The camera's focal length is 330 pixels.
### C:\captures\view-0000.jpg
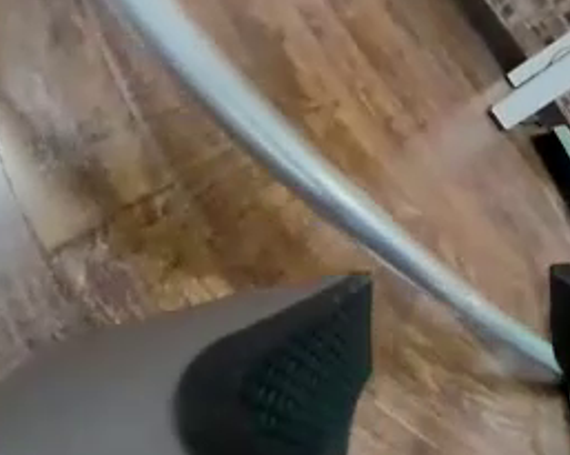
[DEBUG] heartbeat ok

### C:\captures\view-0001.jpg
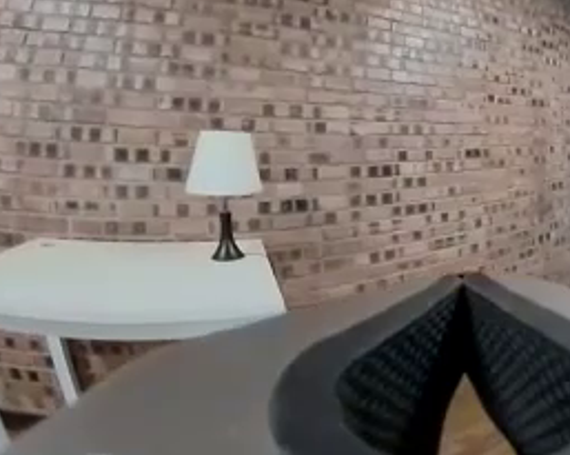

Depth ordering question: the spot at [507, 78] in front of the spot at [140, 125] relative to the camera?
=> no
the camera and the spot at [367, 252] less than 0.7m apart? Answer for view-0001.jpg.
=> no
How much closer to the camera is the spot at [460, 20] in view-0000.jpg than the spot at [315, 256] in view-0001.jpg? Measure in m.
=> 0.615m
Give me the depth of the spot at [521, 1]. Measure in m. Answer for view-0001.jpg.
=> approximately 1.286m
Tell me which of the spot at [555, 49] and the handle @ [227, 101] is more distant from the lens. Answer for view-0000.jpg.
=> the spot at [555, 49]
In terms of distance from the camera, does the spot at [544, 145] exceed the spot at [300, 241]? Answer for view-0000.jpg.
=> yes
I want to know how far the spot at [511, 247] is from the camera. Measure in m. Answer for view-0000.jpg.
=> approximately 0.362m
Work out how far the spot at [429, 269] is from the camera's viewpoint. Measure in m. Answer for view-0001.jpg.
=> approximately 1.464m
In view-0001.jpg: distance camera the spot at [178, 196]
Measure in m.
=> approximately 1.244m
